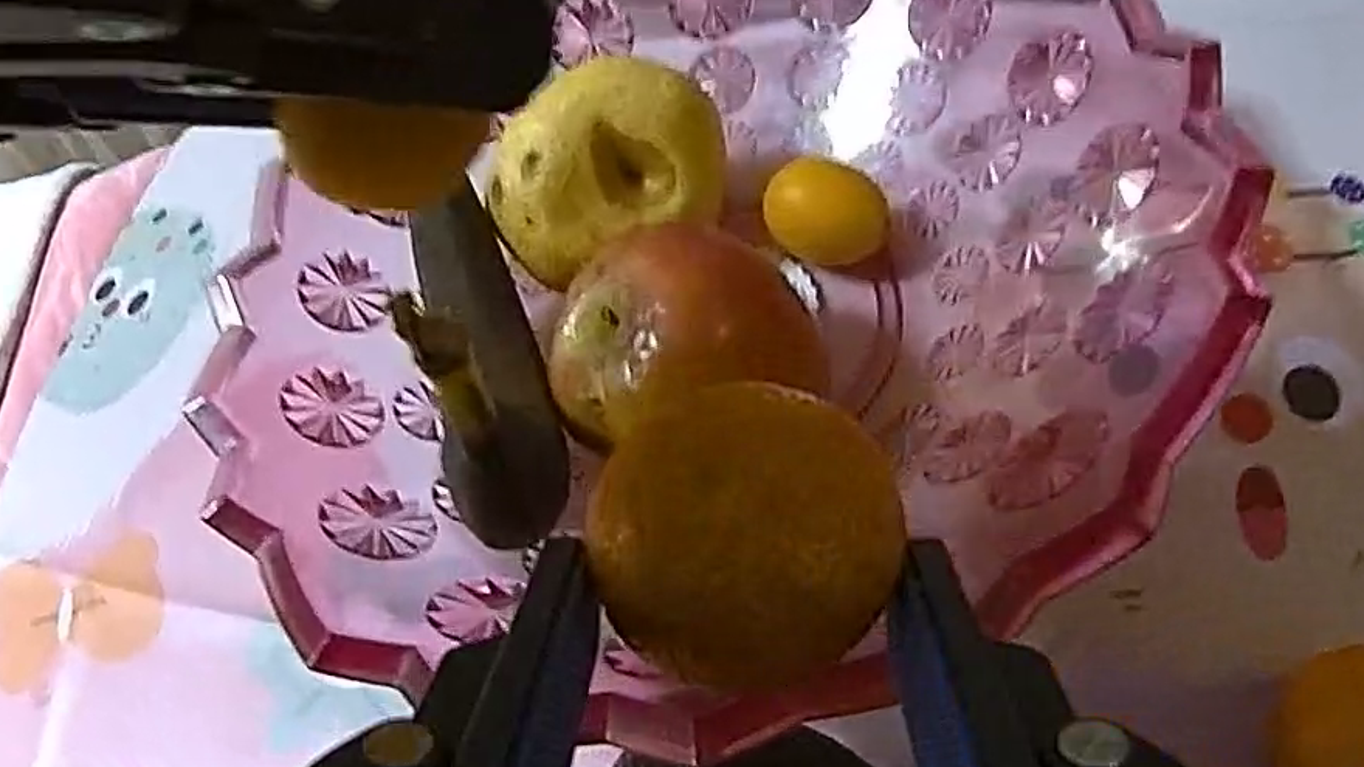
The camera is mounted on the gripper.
Which direction, right or left, would a robot push the orange near (747,530) to get it to the mandarin?
[A] left
[B] right
=> [B] right
Which way, up or down in the image, would the orange near (747,530) have to slide to end up at the mandarin?
[A] up
[B] down
=> [B] down
Would the robot find the orange near (747,530) narrow enough for its fingers, which open to 80 millimetres?
[A] Yes
[B] No
=> [A] Yes
